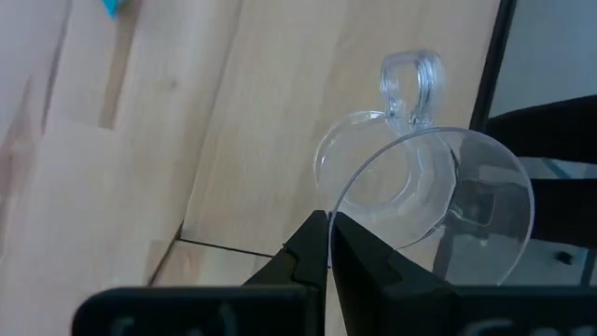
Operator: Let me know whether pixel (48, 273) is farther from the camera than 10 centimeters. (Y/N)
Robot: Y.
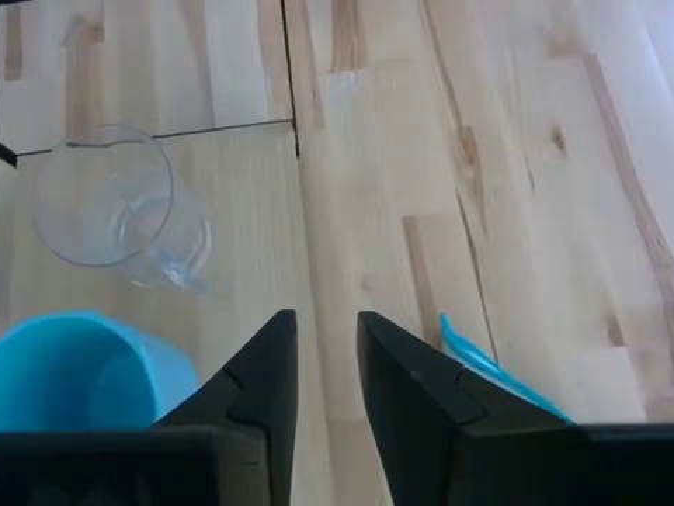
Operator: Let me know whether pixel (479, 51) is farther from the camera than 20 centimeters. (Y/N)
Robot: Y.
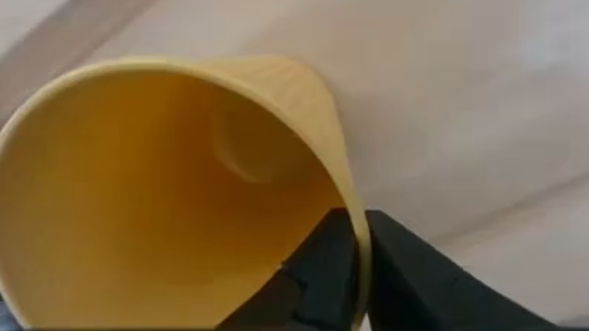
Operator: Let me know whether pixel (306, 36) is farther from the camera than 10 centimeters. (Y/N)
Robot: Y.
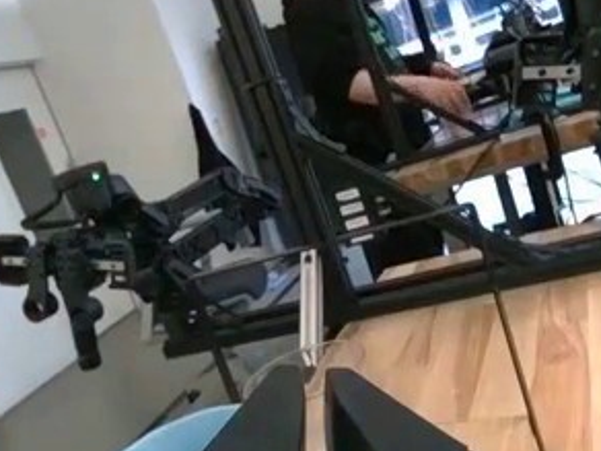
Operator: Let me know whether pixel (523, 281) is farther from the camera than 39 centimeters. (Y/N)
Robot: Y.
